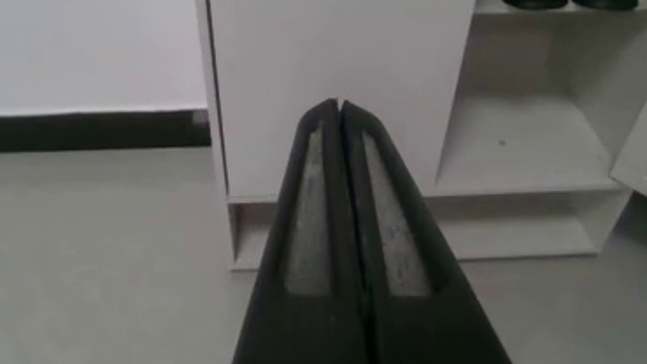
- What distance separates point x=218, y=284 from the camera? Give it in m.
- 0.727 meters from the camera.
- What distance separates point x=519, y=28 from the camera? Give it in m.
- 0.800 meters from the camera.
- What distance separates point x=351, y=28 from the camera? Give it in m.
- 0.503 meters from the camera.
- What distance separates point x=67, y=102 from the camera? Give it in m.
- 0.812 meters from the camera.
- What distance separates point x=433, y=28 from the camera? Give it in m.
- 0.517 meters from the camera.
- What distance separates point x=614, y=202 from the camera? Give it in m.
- 0.714 meters from the camera.
